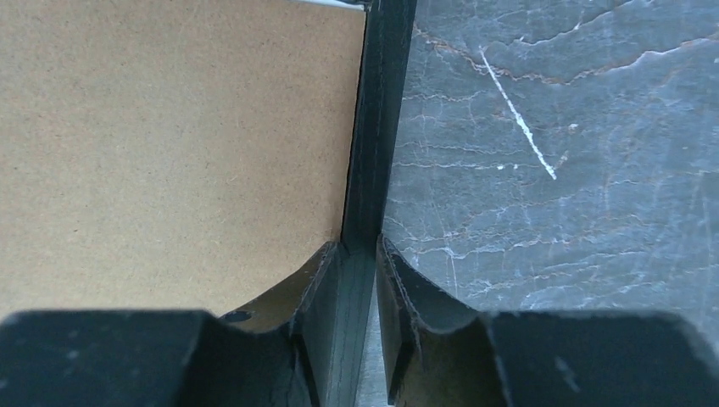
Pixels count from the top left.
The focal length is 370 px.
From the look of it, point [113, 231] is 5.4 inches from the camera.
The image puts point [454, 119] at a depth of 5.8 inches.
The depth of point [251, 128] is 5.3 inches.
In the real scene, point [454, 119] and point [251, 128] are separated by 3.1 inches, point to point.
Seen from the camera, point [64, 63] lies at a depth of 4.6 inches.
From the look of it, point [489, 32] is 5.3 inches from the camera.
